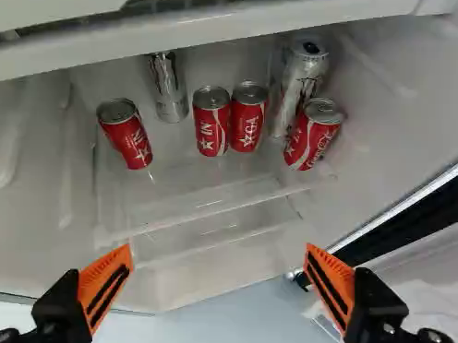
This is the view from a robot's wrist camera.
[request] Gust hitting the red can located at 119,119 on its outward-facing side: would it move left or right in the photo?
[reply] right
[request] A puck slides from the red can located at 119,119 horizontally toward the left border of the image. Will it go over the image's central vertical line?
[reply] no
